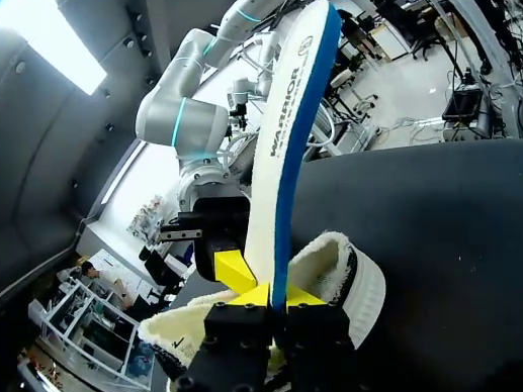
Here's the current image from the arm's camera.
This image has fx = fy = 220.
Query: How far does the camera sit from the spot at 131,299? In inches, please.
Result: Approximately 116.4 in.
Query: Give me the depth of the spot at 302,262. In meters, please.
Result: Approximately 0.167 m.
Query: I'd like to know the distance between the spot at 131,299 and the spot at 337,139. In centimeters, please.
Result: Approximately 394.0 cm.
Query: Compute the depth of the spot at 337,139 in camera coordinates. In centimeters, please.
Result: Approximately 161.1 cm.
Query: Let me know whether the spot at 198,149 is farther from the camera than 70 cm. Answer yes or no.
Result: No.
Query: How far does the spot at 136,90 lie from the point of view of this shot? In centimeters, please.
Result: Approximately 340.1 cm.
